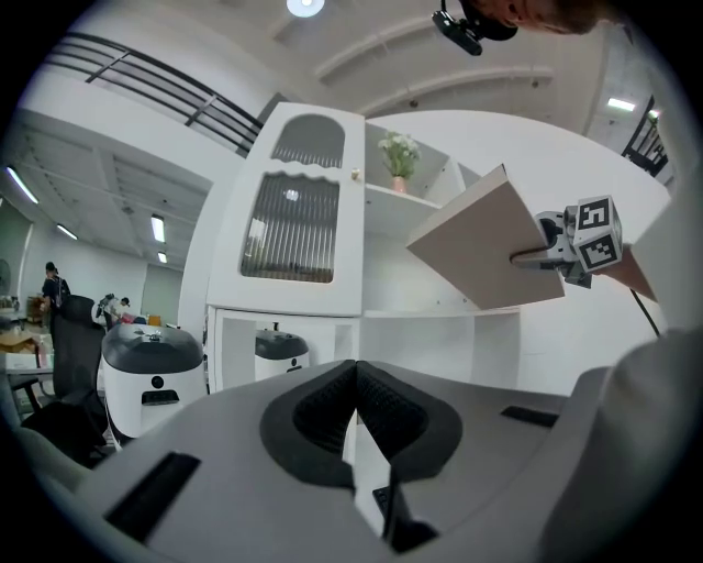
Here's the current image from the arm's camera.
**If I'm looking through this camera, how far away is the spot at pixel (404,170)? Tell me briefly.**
About 49.9 cm from the camera.

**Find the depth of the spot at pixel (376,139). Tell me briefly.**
49.5 cm or so.

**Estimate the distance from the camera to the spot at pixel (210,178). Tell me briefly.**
Roughly 112.9 cm from the viewpoint.

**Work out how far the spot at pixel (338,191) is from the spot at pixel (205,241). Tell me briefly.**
approx 154.8 cm

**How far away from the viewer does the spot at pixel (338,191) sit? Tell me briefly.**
Looks like 35.1 cm.

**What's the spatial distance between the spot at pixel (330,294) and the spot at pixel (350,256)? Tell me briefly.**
Best guess: 8.6 cm.

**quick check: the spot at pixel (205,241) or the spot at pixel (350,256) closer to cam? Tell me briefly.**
the spot at pixel (350,256)

